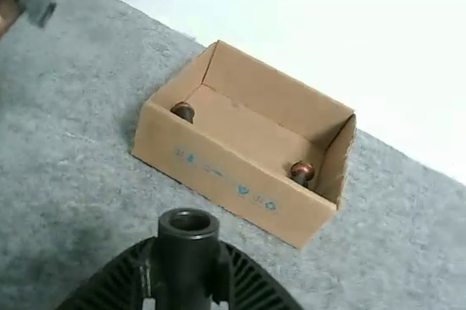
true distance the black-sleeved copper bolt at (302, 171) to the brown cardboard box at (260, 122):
3 in
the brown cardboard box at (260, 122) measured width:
6 in
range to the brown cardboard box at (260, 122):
15 in
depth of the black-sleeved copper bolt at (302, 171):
13 in
